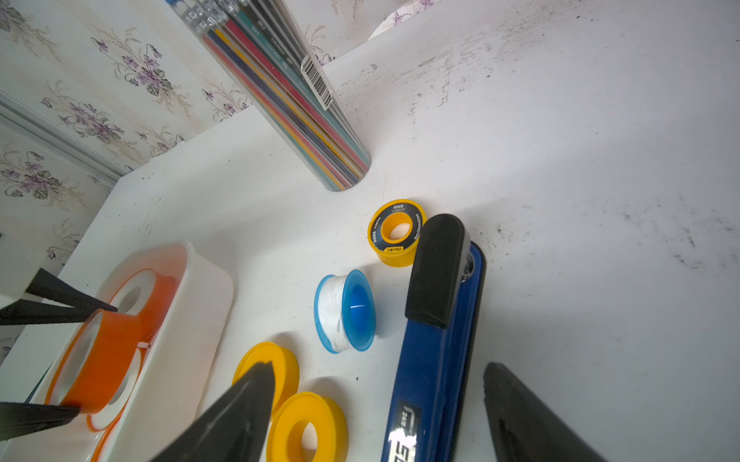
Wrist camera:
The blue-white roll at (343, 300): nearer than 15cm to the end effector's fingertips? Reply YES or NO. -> YES
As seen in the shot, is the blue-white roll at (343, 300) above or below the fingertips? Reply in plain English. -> The blue-white roll at (343, 300) appears above the fingertips in the shot.
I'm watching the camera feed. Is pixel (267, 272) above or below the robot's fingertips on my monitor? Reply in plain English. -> Pixel (267, 272) appears above the robot's fingertips in the frame.
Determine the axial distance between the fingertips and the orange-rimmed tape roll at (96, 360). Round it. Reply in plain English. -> The forward offset of the orange-rimmed tape roll at (96, 360) from the gripper's fingertips along the tool axis is 6cm.
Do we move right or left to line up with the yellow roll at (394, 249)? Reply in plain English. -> Relative to my fingers, the yellow roll at (394, 249) is on my right.
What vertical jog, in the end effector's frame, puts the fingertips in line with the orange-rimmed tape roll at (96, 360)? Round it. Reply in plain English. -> The TCP, moving up or down in the tool frame to center on the orange-rimmed tape roll at (96, 360), needs to go 8cm down.
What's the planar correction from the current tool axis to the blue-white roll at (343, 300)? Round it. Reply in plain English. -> The alignment correction needed for the blue-white roll at (343, 300) in the gripper frame is 2cm left and 3cm down.
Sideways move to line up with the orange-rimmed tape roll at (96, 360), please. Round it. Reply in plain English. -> For the fingers to line up with the orange-rimmed tape roll at (96, 360), the hand should shift 20cm left.
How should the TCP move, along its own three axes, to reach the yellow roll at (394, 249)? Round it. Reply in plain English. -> Using the gripper's own axes, the move from the fingertips to the yellow roll at (394, 249) is 2cm right, 2cm down and 12cm forward.
